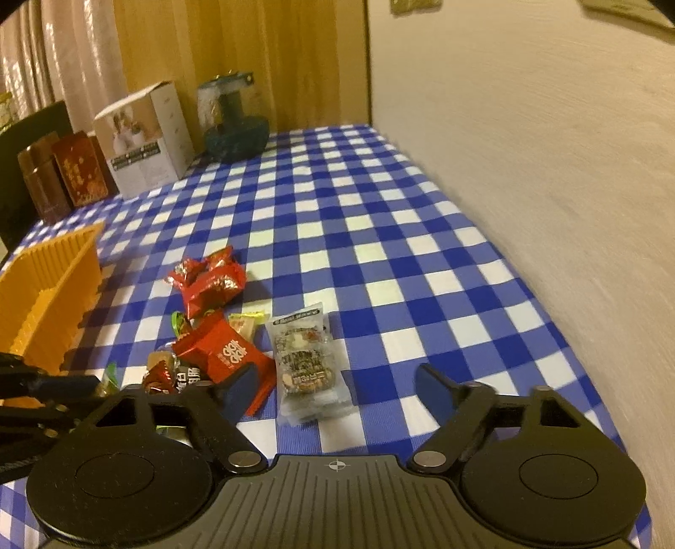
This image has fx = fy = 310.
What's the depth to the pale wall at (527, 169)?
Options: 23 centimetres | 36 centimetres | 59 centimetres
23 centimetres
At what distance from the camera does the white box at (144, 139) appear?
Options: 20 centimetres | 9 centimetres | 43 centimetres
43 centimetres
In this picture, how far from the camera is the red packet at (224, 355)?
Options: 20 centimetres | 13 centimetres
20 centimetres
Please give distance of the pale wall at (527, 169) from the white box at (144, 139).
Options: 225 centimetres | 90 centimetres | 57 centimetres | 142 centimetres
57 centimetres
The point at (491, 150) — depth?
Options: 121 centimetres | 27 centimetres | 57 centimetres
27 centimetres
